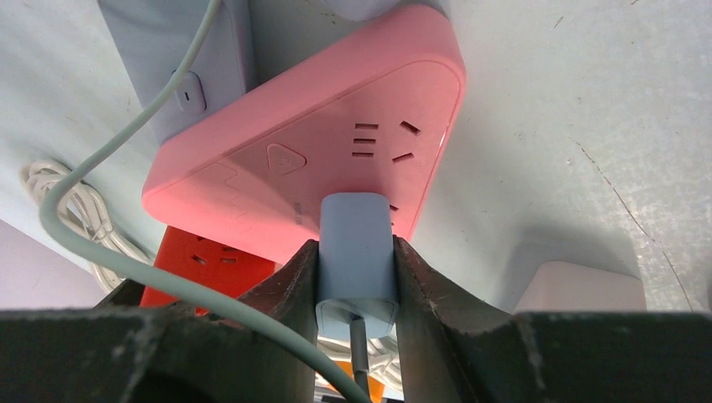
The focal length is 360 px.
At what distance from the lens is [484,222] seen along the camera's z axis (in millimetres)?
188

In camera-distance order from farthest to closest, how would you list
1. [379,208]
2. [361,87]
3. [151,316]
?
[379,208], [361,87], [151,316]

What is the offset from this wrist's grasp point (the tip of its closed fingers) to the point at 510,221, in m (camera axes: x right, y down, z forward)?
(0.077, -0.008, 0.031)

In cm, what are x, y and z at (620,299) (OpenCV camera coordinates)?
(12.8, 4.7, 17.5)

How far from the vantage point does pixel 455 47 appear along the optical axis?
10.5 centimetres

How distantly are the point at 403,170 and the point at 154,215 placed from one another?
0.105 metres

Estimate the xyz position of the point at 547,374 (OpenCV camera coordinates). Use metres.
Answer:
(0.018, 0.017, 0.034)

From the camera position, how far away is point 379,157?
12.4 cm

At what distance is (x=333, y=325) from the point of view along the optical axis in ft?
0.427

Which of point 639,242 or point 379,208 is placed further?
point 639,242

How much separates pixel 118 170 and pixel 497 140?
0.883 feet

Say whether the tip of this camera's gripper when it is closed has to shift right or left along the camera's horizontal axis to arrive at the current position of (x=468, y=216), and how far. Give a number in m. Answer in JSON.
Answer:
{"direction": "right", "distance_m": 0.058}

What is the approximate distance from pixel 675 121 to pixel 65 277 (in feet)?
2.497

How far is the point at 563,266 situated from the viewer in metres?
0.188

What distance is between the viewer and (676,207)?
0.145 m

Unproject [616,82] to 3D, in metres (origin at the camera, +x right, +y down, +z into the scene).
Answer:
(0.085, -0.040, 0.118)

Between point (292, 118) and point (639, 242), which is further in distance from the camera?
point (639, 242)

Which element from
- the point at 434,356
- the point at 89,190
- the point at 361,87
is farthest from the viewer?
the point at 89,190

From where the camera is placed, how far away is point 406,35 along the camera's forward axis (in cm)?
10.4

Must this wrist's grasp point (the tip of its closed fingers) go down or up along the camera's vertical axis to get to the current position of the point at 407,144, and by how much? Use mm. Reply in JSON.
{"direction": "up", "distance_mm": 36}

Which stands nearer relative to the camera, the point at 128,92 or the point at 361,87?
the point at 361,87

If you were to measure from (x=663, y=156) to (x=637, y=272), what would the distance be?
7.6cm

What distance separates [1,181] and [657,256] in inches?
21.62

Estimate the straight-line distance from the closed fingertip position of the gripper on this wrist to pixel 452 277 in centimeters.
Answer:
11.0

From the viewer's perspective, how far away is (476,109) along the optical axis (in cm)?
14.1

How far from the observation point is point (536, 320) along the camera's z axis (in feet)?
0.122

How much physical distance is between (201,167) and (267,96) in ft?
0.114
